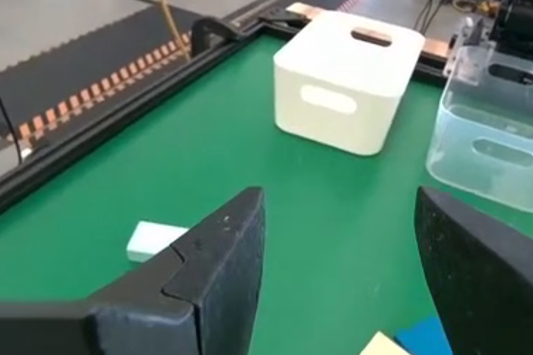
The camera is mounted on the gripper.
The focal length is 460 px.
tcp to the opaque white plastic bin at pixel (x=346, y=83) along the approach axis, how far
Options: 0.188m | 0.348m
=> 0.348m
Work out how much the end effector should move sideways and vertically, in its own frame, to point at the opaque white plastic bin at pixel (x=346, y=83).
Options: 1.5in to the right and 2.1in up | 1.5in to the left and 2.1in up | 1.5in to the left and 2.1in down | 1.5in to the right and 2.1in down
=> 1.5in to the right and 2.1in down
